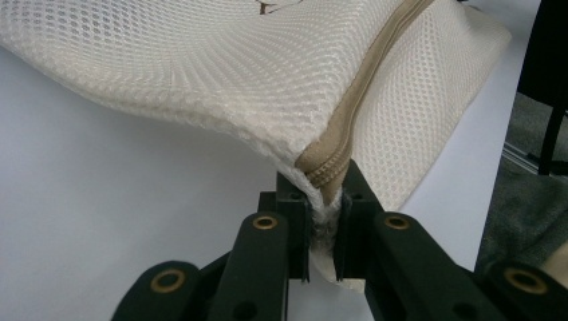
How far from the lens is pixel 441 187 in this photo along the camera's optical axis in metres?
0.174

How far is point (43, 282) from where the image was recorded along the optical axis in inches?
5.69

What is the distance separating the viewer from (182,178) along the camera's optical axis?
0.533 feet

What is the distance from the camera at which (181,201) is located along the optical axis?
155 millimetres

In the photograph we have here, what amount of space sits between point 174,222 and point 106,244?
3.7 cm

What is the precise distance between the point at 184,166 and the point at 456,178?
16.3cm

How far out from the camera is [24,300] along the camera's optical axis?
0.141 metres

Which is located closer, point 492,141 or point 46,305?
point 46,305

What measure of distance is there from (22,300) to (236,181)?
11.8 centimetres

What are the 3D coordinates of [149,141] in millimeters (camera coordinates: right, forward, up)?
(-84, 181, 12)

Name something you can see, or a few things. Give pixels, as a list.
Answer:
- mesh (202, 74)

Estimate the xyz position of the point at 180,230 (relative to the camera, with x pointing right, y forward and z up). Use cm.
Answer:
(-5.3, 14.6, -3.5)

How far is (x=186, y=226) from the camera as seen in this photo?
0.482 feet

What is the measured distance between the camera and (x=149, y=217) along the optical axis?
153 mm

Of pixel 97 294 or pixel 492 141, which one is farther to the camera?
pixel 492 141

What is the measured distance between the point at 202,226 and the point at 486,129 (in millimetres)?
192

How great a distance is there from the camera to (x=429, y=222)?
16.3cm
